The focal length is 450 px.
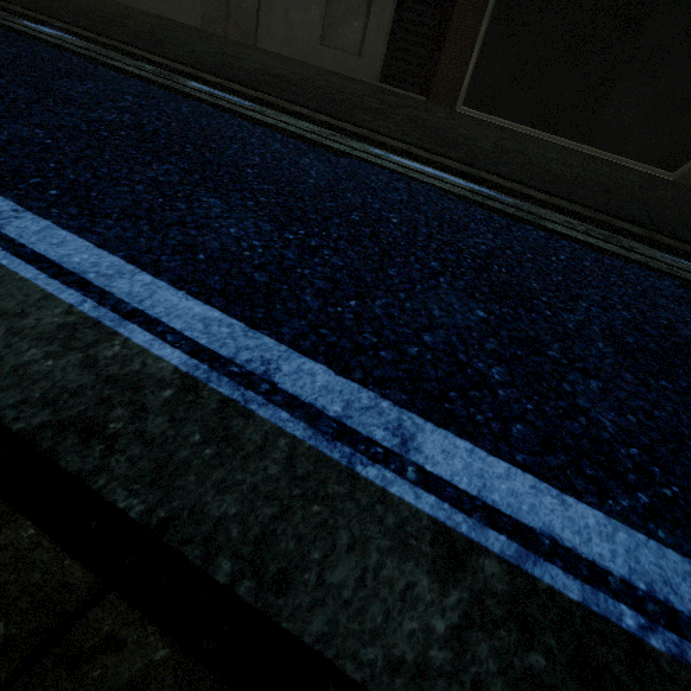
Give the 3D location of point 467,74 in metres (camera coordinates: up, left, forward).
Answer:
(5.17, -2.33, 8.23)

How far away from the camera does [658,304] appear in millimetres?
2639

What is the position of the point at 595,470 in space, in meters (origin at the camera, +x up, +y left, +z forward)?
(-0.39, -0.79, 1.38)

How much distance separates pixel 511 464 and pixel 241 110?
4.41m

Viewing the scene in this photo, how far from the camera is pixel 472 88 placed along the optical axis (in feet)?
27.4

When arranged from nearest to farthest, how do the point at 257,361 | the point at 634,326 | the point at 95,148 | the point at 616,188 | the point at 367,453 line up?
the point at 367,453
the point at 257,361
the point at 634,326
the point at 95,148
the point at 616,188

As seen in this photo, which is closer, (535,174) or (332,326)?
(332,326)

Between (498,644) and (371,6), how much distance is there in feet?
34.6

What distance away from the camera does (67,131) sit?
283cm

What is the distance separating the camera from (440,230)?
286 cm

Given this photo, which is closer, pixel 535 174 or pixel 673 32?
pixel 535 174

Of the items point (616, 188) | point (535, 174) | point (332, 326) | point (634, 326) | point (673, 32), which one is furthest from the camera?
point (673, 32)

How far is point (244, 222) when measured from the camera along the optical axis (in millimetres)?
2309

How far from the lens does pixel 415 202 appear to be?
3.23m

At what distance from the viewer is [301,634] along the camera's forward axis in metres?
0.89

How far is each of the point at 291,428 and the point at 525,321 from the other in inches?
53.1

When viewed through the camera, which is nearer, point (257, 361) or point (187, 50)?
point (257, 361)

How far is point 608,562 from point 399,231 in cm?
202

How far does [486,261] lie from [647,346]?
3.10ft

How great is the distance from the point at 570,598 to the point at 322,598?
57 cm

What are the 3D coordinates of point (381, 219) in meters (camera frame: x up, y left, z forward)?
(0.80, -0.23, 2.78)

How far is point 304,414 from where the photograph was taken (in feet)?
4.32

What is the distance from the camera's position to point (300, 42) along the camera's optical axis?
952cm
